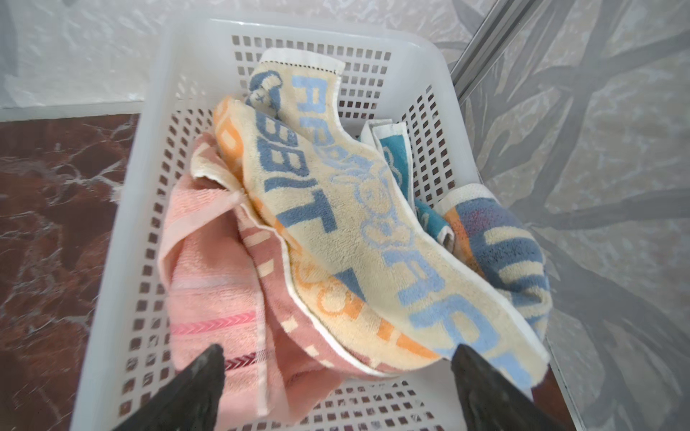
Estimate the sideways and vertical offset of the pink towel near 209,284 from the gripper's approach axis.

Left 0.090 meters, down 0.033 meters.

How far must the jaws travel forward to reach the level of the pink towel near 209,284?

Approx. 0.077 meters.

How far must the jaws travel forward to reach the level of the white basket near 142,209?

Approx. 0.086 meters.

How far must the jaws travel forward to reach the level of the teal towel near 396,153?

Approx. 0.216 meters.

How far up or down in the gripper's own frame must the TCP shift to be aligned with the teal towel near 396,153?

Up 0.023 meters.

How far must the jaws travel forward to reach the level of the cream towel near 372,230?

Approx. 0.094 meters.

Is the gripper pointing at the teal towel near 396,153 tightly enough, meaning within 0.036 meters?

No.

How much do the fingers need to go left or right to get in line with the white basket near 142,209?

Left 0.126 meters.

